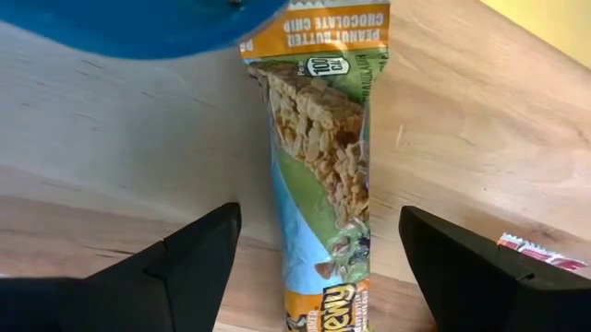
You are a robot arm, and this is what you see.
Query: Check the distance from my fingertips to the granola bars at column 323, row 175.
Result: 0.035 m.
